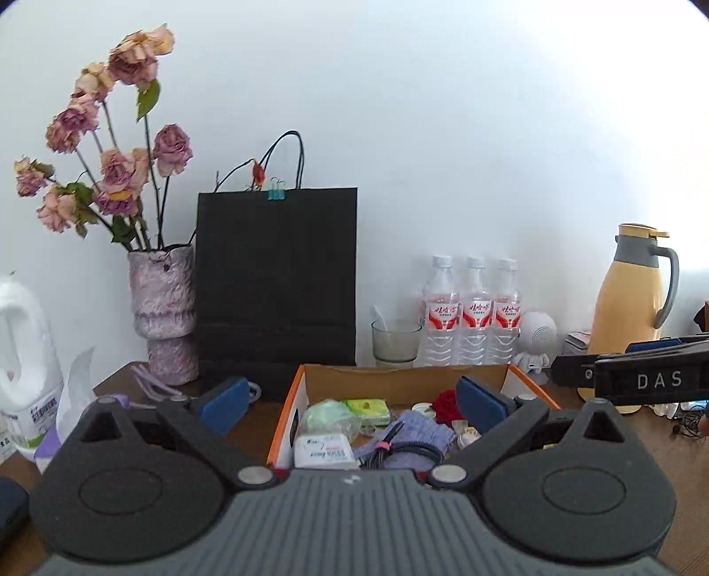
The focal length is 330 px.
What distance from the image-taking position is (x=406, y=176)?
54.5 cm

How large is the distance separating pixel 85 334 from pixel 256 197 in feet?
1.84

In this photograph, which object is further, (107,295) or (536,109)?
(107,295)

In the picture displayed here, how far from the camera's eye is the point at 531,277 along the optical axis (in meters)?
0.58

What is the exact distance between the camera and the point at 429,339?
1.805 ft

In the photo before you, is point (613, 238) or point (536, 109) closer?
point (536, 109)

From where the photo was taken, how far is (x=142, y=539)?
3.5 cm

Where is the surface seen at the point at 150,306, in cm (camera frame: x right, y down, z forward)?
(-32.6, 1.6, 46.4)

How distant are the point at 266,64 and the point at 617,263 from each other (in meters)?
0.72

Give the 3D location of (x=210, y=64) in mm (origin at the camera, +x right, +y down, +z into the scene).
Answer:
(-282, -460, 492)

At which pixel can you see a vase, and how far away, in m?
(164, 310), 0.473 m

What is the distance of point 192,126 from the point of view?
51.9 cm

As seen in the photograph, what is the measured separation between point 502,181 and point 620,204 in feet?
1.07

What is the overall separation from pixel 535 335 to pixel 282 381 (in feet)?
1.46

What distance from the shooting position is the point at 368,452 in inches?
14.24

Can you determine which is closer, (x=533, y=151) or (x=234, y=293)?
(x=234, y=293)

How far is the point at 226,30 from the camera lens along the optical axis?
474 mm

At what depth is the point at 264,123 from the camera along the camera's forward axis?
52.3cm
